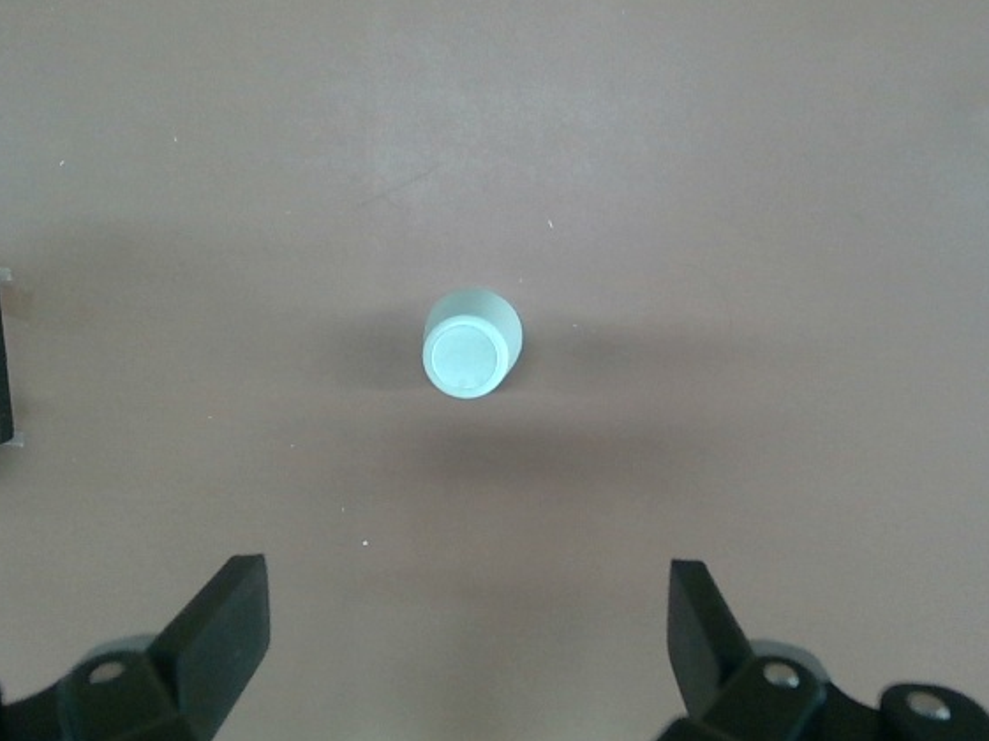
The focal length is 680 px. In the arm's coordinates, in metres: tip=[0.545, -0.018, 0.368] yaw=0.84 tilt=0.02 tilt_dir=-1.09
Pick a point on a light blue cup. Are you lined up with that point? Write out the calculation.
Light blue cup: pixel (471, 337)
Spot straight below the gripper: (502, 360)
Error right in the picture ≈ -0.020 m
Error up in the picture ≈ 0.015 m
Picture right, in the arm's axes = (cos(yaw), sin(yaw)) = (cos(0.84), sin(0.84)) = (0.667, 0.745)
Picture up, in the arm's axes = (-sin(yaw), cos(yaw)) = (-0.745, 0.667)
Move = error right · picture right + error up · picture up = -0.020 · (0.667, 0.745) + 0.015 · (-0.745, 0.667) = (-0.025, -0.005) m
Goal = tip + move = (0.545, -0.018) + (-0.025, -0.005) = (0.520, -0.023) m
Length of the move = √((-0.025)² + (-0.005)²) = 0.025 m
Lined up (within 0.02 m)? 0.025 ≥ 0.02, so no
